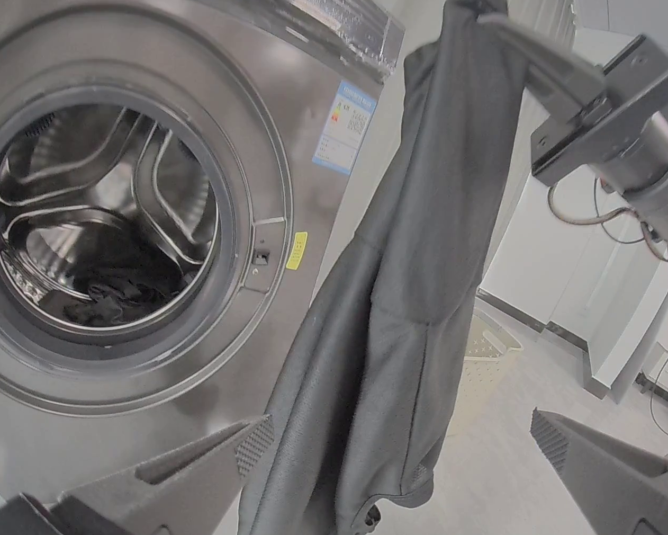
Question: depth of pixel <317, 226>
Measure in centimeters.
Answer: 38.5

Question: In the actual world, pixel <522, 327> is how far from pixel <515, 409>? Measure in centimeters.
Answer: 131.0

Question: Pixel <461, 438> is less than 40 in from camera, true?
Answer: yes

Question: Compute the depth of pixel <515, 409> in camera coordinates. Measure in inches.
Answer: 33.8

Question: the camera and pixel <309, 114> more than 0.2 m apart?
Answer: yes

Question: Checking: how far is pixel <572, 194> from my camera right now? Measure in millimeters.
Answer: 1697

